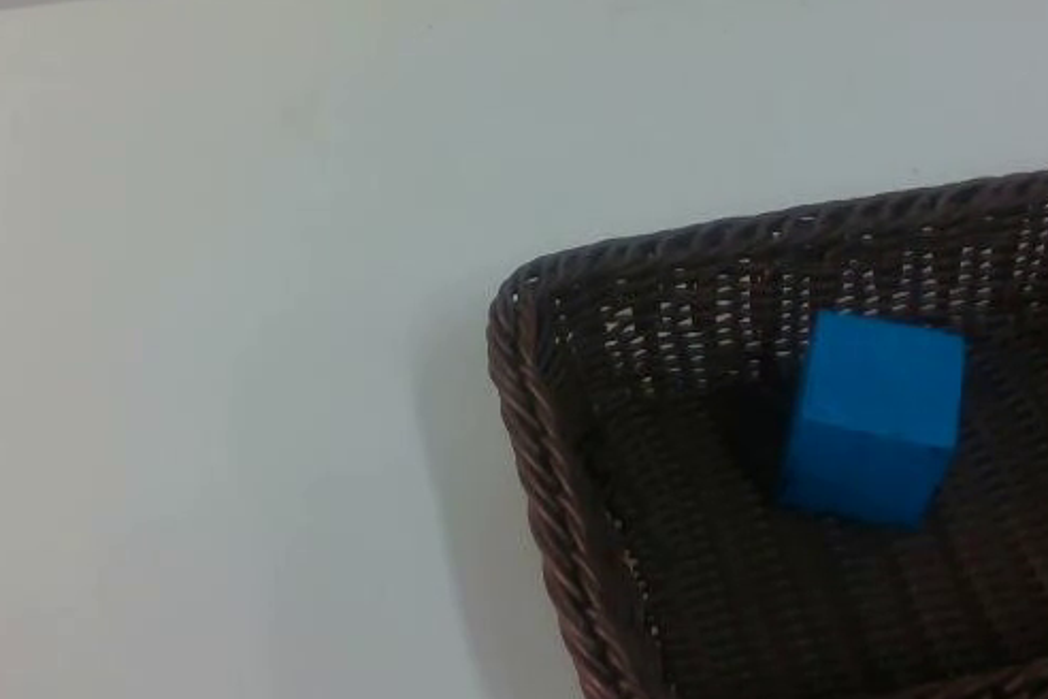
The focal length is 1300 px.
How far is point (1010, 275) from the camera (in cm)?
49.7
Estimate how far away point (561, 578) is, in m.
0.390
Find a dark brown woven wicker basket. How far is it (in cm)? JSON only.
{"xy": [748, 638], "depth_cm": 44.0}
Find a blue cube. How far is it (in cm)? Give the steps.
Position in the image: (876, 410)
Endpoints: (856, 519), (896, 323)
Size in pixels = sqrt((896 - 856)^2 + (519 - 323)^2) = 200 px
Physical size ≈ 6.9 cm
Distance from the camera = focal length * physical size / size in pixels = 1300 * 6.9 / 200 = 44.9 cm
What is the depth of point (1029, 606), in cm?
45.0
